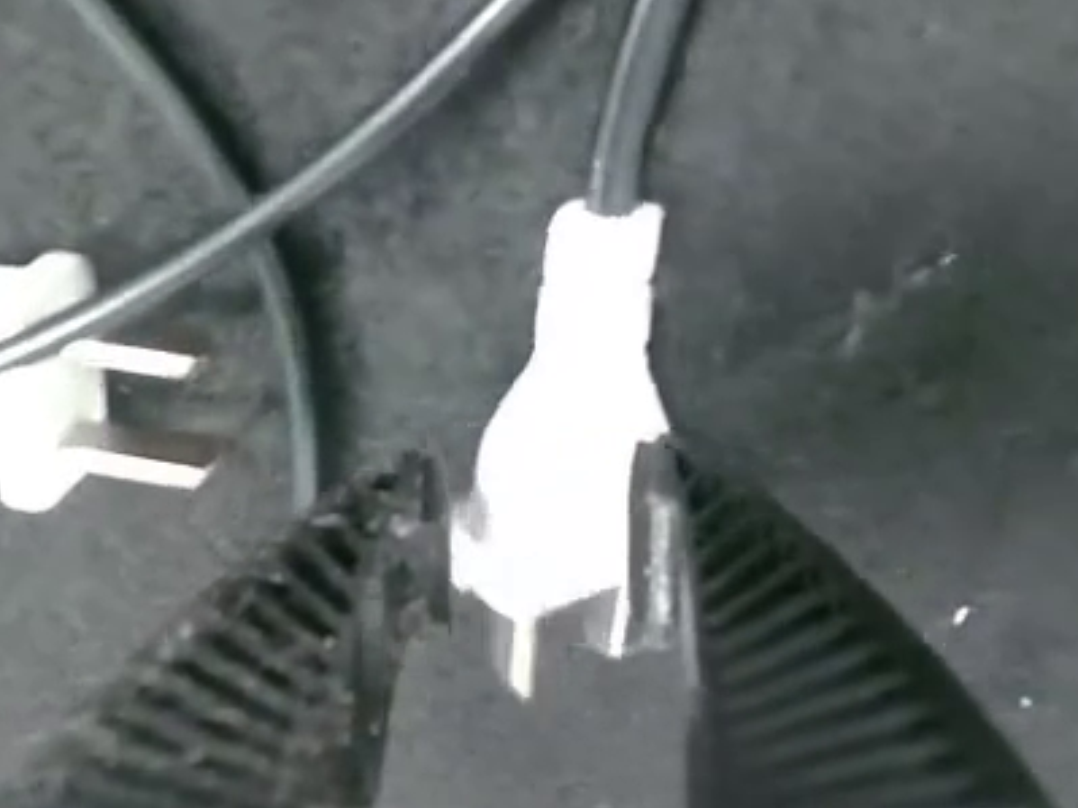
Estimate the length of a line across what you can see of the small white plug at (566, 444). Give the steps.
Real size ≈ 1.5 cm
Opposite edges: (488, 426), (633, 461)
Apparent size = √((633 − 488)² + (461 − 426)²) = 149 px
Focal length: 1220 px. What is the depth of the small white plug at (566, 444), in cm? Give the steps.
Distance from the camera = focal length × real size / apparent size = 1220 × 1.5 / 149 = 12.3 cm
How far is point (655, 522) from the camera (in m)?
0.117
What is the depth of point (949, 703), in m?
0.090
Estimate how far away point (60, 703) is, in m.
0.157
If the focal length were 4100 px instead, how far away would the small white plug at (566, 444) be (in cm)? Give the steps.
Distance from the camera = focal length × real size / apparent size = 4100 × 1.5 / 149 = 41.3 cm
